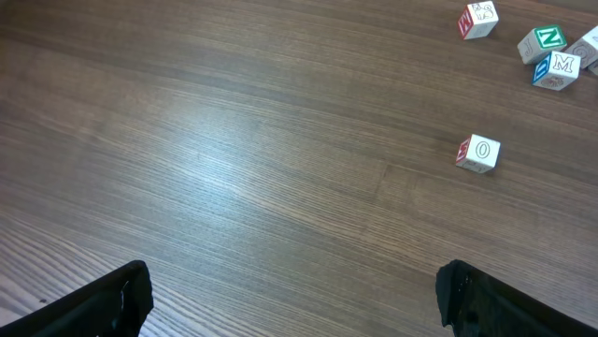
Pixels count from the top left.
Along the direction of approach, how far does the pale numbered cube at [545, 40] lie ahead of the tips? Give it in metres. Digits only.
0.325
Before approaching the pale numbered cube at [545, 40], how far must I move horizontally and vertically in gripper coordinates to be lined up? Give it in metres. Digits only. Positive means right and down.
(+0.298, -0.052)
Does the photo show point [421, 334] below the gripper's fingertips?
yes
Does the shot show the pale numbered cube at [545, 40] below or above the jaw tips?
above
